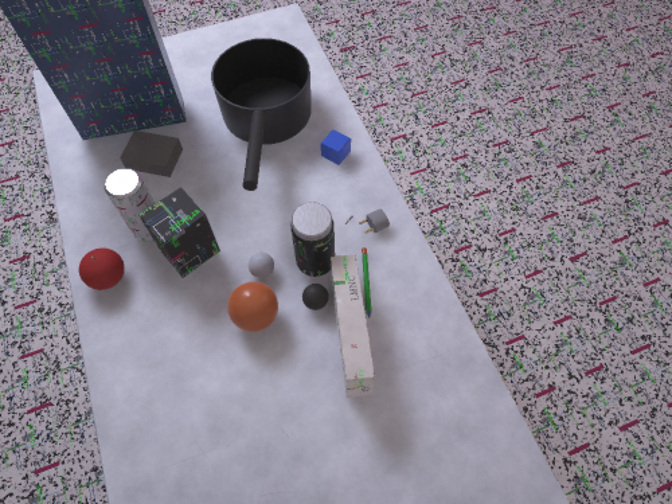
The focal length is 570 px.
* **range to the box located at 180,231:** 80.9 cm
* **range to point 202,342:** 85.2 cm
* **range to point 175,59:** 112.2 cm
